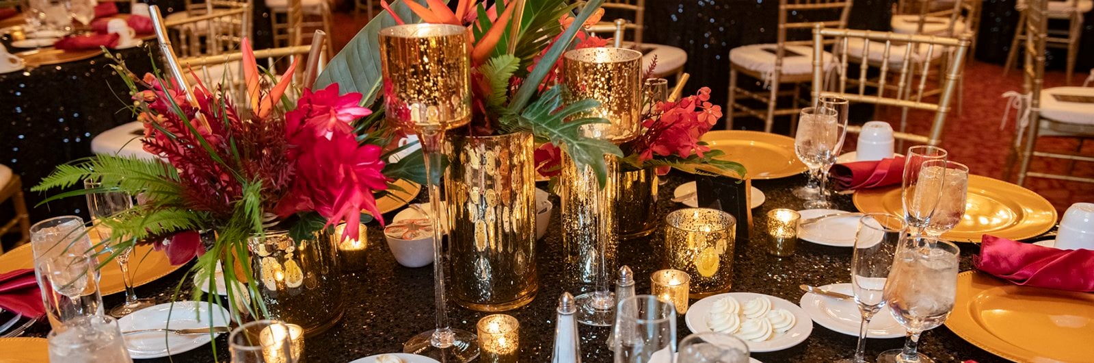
Does the gold glass vase at (492, 220) surpass 5 cm in width? True or false?

true

Check the length of the gold charger plate at (980, 209). Roughly is fine.

33 cm

What is the real-world size of the gold glass vase at (492, 220) at its longest? Roughly is fine.

22 cm

Give me the longest visible dimension of the gold candle holder with stem at (583, 187). Roughly is fine.

36 cm

how far is the gold charger plate at (980, 209) from the gold candle holder with stem at (583, 187) in real life
Roughly is fine.

76 cm

Tell me the actual length of the white chair cushion at (767, 58). Roughly is fine.

36 cm

